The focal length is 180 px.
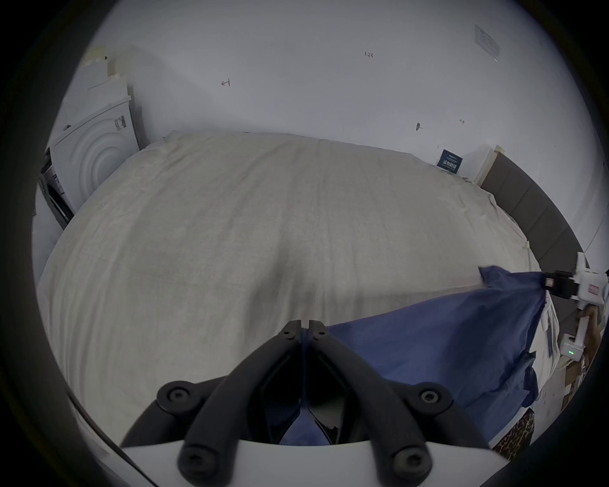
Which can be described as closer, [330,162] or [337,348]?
[337,348]

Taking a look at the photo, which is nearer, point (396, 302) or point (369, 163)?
point (396, 302)

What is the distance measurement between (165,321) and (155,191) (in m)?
0.365

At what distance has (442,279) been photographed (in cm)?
28.8

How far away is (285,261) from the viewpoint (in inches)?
10.86

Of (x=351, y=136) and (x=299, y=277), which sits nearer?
(x=299, y=277)

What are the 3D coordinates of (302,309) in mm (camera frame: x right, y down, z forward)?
(-3, 88, 232)

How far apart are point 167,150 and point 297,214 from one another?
693mm

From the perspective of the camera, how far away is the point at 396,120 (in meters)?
0.686

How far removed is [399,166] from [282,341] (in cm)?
77.2

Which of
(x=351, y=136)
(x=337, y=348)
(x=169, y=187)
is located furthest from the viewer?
(x=351, y=136)

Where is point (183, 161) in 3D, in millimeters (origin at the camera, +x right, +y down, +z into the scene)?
(-415, -283, 479)

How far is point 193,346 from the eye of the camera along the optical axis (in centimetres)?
17.8

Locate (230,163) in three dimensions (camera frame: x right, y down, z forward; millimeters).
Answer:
(-224, -243, 475)

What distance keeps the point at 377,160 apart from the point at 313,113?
394 mm

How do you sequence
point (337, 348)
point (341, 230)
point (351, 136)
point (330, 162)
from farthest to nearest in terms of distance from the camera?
point (351, 136), point (330, 162), point (341, 230), point (337, 348)

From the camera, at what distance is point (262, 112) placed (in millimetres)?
709

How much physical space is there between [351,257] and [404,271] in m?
0.105

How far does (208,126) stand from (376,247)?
1015mm

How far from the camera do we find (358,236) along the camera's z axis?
330mm

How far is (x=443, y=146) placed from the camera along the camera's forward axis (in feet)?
2.391

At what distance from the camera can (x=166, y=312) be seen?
197 millimetres

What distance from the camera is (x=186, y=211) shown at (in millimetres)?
324
